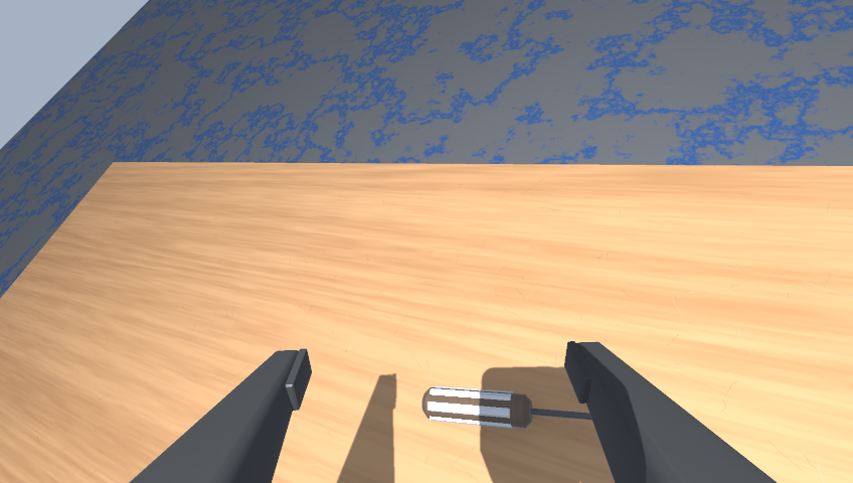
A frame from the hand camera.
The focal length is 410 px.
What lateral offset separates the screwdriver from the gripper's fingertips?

right 2.9 cm

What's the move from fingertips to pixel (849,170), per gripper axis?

right 24.5 cm, up 1.7 cm and forward 13.8 cm

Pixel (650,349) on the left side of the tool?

no

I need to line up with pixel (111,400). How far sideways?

left 27.7 cm

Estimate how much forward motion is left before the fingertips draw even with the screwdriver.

about 6.3 cm

